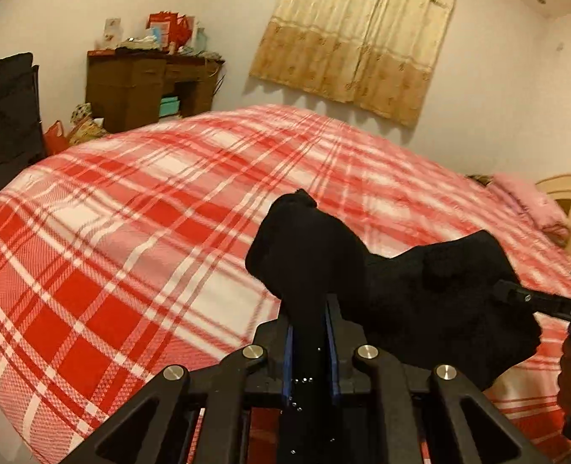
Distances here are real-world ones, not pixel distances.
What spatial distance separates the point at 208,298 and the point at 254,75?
2.335 meters

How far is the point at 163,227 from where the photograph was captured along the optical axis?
8.70 inches

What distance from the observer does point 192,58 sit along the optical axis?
161.5 centimetres

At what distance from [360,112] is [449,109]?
81.5cm

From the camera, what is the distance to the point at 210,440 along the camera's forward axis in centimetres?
4.2

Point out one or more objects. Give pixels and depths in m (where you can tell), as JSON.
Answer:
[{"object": "pink pillow", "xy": [527, 204], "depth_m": 0.917}, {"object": "brown dresser", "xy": [143, 86], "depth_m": 1.304}, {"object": "red plaid bed", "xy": [134, 238], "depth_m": 0.195}, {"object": "black pants", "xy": [409, 293]}]

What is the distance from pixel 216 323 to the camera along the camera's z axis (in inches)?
6.72

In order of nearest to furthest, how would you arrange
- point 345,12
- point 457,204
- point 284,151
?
point 284,151 → point 457,204 → point 345,12

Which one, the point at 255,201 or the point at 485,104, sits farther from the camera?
the point at 485,104

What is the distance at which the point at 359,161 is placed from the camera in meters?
0.667

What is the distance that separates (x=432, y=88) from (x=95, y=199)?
239.5cm

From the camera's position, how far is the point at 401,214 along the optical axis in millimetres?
437

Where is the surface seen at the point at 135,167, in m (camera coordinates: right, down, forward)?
(-0.191, -0.081, 0.285)

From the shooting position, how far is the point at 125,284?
0.529 feet

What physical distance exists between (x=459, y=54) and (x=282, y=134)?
2.150m

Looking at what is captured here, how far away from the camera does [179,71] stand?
5.135ft

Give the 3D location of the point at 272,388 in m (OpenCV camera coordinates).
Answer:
(-0.005, 0.045, 0.065)

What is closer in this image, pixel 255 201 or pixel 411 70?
pixel 255 201
